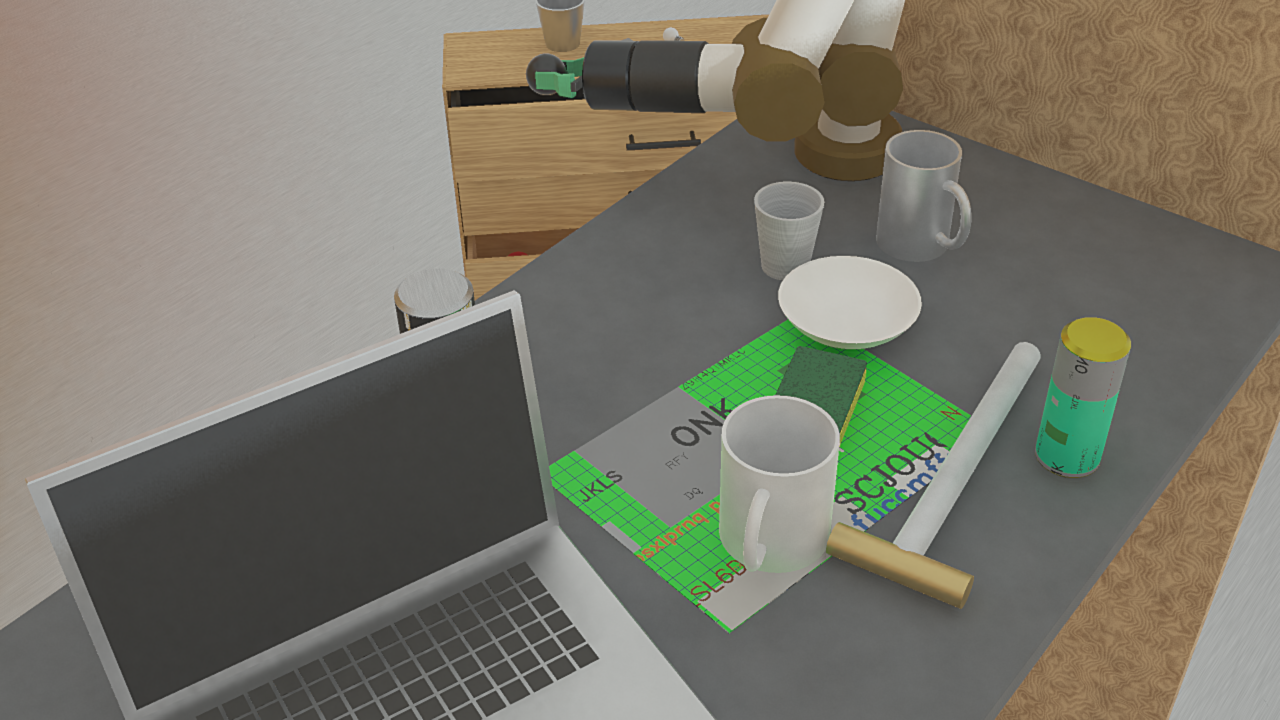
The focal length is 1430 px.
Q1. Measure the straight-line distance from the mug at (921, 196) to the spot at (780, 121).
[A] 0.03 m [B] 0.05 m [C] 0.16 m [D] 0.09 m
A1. C

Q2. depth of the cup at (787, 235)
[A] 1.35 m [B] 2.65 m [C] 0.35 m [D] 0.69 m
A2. A

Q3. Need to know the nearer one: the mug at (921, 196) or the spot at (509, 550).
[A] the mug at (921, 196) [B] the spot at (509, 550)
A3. B

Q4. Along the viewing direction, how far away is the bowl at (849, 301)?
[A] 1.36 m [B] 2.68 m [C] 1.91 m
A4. A

